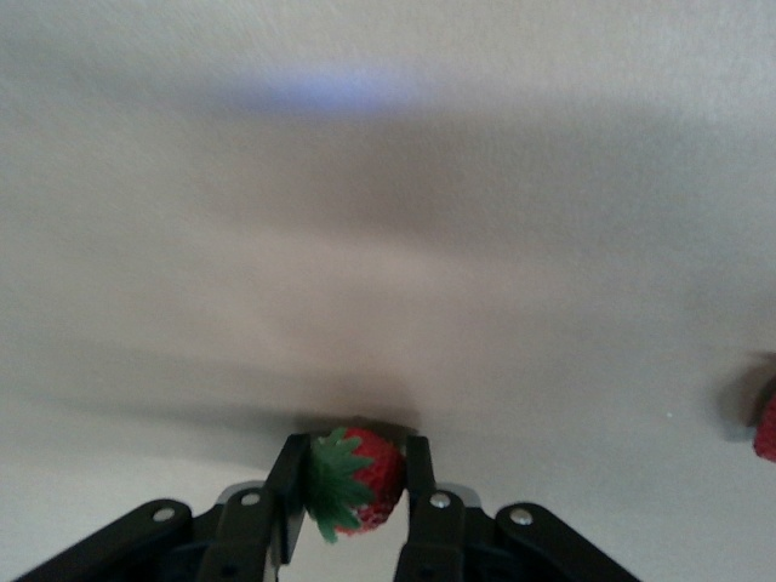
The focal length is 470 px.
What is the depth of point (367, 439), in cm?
14.5
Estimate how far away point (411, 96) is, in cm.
11.1
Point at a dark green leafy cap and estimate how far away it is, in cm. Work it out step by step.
Position in the image: (329, 480)
Opposite edges: (336, 429), (339, 526)
Size in pixels = sqrt((339 - 336)^2 + (526 - 429)^2) = 97 px
Actual size: about 2.8 cm
Depth = focal length * actual size / size in pixels = 470 * 2.8 / 97 = 13.6 cm
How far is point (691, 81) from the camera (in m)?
0.110
